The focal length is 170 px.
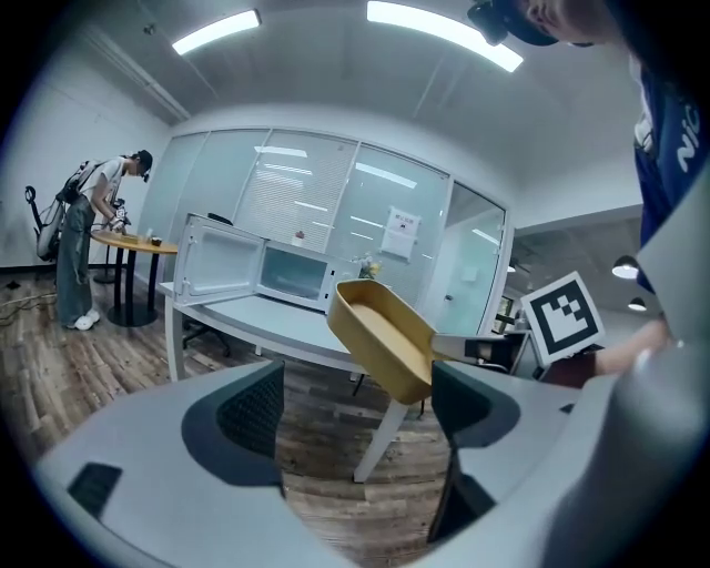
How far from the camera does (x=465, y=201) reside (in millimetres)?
1725

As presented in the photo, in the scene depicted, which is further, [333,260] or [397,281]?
[397,281]

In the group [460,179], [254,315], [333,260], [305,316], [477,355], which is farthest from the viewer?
[460,179]

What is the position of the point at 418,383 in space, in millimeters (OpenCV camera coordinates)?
(55, 88, 130)

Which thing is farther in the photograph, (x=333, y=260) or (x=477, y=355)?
(x=333, y=260)

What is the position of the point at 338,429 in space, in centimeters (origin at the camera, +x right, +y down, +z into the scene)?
(-11.1, 93.0, 85.8)

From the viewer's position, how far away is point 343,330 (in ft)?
0.572

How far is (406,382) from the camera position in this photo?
13.6cm

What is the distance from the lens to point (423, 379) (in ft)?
0.419

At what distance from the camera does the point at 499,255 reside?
1.702 metres

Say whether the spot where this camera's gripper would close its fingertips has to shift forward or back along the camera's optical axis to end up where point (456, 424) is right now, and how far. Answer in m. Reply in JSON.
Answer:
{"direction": "back", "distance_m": 0.056}

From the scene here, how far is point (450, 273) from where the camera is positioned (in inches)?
72.64

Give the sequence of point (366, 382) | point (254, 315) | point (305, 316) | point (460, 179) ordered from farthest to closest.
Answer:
point (460, 179) > point (366, 382) > point (305, 316) > point (254, 315)

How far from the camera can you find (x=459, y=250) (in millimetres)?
1808

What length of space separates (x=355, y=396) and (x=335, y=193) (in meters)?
1.869

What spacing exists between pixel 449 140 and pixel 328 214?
182.6 centimetres

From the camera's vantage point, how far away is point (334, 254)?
1599mm

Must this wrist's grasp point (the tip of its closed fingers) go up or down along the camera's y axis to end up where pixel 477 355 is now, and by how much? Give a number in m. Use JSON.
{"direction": "down", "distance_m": 0.025}

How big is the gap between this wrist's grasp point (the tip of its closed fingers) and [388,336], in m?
0.130

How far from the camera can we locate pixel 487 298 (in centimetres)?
176.1

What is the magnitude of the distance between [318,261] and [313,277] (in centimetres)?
7.6

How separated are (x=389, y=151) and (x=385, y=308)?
198.2 centimetres

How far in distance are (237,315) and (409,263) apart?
5.057ft

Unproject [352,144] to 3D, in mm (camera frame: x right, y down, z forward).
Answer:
(-46, -1520, 1526)

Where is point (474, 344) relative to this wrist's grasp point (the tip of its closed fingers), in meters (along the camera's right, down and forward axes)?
(0.121, 0.014, 0.046)

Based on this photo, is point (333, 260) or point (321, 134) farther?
point (321, 134)

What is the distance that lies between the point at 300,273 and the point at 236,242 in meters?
0.283
